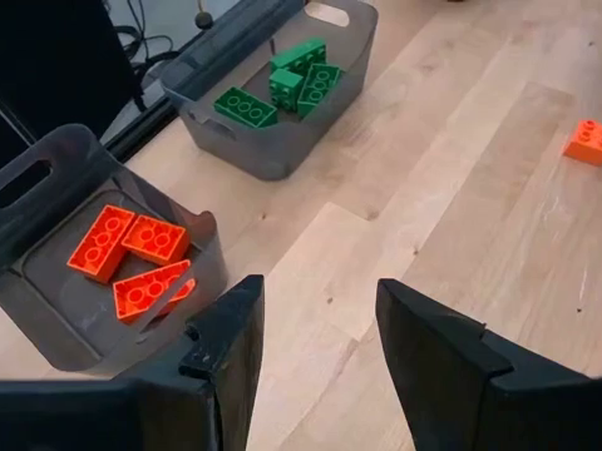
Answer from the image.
Grasp planning: width of the orange block at (97,256)?
1. 3.8 centimetres
2. 1.6 centimetres
3. 2.4 centimetres
4. 1.0 centimetres
1
How far does the camera sit from the small green block at (295,60)?
1. 43.0 centimetres
2. 359.1 centimetres
3. 177.0 centimetres
4. 87.2 centimetres
1
how long is the orange block at (97,256)
1. 6.5 centimetres
2. 2.9 centimetres
3. 4.3 centimetres
1
Work out how far the orange block at (97,256) is from the camera's viewpoint.
1. 74.3 centimetres
2. 34.6 centimetres
2
